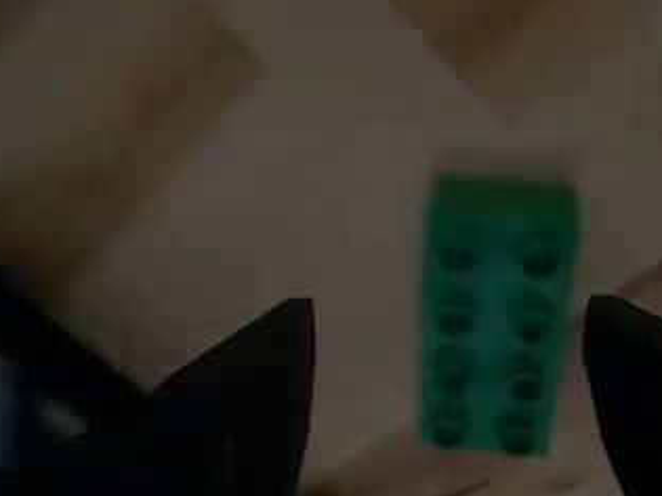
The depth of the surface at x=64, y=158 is 177 millimeters.
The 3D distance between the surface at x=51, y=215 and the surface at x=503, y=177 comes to 118 millimeters.
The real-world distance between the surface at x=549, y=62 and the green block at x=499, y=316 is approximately 55 millimeters.
